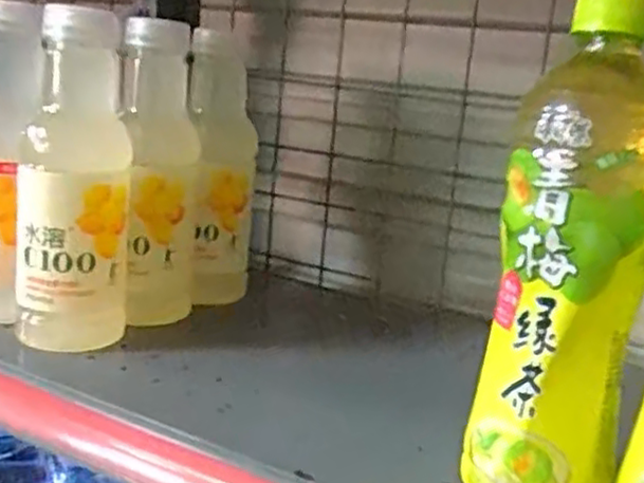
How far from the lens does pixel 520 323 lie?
0.997 ft

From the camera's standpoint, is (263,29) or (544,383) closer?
(544,383)

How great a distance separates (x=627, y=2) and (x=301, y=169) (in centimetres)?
47.4

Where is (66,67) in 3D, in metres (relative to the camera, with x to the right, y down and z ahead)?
(-0.156, -0.106, 0.458)

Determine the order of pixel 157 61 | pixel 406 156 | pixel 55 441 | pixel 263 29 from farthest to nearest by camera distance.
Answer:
pixel 263 29 → pixel 406 156 → pixel 157 61 → pixel 55 441

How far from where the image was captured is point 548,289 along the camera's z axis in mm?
294

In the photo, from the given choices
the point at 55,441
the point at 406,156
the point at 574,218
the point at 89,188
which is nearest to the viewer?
the point at 574,218

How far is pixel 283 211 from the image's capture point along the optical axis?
0.75 meters

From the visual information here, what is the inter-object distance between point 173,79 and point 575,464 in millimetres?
354

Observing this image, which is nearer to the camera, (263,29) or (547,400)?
(547,400)

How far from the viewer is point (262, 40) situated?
75.5 cm

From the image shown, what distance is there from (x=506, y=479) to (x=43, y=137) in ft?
1.05

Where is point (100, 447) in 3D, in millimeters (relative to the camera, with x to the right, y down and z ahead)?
(-108, 101, 368)

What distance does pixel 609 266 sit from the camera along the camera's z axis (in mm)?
286

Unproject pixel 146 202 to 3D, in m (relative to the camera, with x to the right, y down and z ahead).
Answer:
(-0.111, -0.025, 0.475)

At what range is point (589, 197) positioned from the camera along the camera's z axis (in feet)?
0.92

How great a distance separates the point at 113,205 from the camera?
436mm

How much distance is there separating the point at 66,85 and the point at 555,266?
334mm

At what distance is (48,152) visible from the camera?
45.0 centimetres

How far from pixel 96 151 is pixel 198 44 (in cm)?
13.7

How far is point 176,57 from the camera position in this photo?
0.50 metres

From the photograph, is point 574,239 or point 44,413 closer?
point 574,239

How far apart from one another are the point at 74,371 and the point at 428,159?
0.36 m
